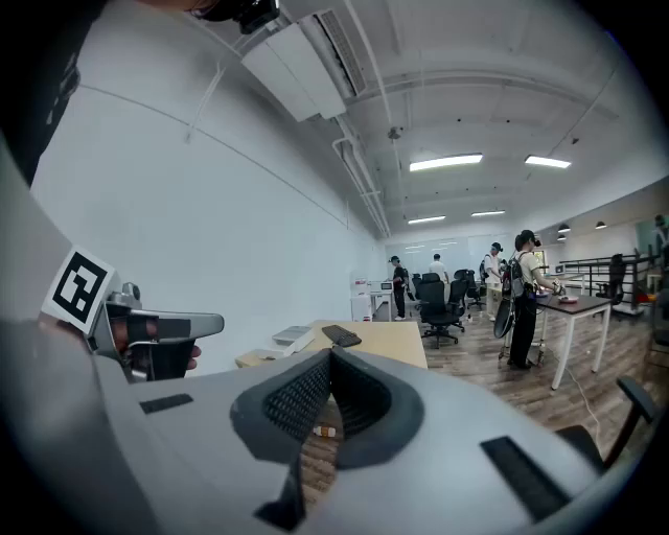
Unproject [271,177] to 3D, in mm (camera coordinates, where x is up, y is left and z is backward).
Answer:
(793, 529, -1174)

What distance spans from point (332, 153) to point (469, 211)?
16.203ft

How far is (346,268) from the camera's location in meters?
2.571

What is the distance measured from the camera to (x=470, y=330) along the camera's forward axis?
223.3 centimetres

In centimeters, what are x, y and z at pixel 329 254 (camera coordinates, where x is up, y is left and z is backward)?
(21.2, 5.2, -206.4)

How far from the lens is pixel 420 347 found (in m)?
0.775

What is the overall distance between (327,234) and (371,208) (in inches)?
68.91

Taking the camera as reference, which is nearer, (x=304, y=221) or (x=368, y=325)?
(x=368, y=325)

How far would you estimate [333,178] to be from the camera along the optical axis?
8.124 feet

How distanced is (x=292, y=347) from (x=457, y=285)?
2.722 meters

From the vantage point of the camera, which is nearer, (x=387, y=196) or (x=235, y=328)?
(x=235, y=328)

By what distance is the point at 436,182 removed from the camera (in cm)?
355.6

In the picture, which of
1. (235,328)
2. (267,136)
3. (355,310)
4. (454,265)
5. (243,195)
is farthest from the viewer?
(454,265)

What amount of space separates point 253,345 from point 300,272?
2.483 ft

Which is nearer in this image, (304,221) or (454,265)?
(304,221)

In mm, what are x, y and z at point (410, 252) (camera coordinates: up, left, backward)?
(614, -2581, -5000)

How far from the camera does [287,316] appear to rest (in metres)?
1.250

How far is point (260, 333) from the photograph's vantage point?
0.976 metres

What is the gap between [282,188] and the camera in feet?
4.277

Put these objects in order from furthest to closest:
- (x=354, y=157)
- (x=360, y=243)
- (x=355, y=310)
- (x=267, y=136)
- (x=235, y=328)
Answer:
(x=360, y=243) > (x=355, y=310) > (x=354, y=157) > (x=267, y=136) > (x=235, y=328)

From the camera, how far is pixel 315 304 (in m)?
1.630

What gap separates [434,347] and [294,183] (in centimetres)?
286.5

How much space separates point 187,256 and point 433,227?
5928 mm
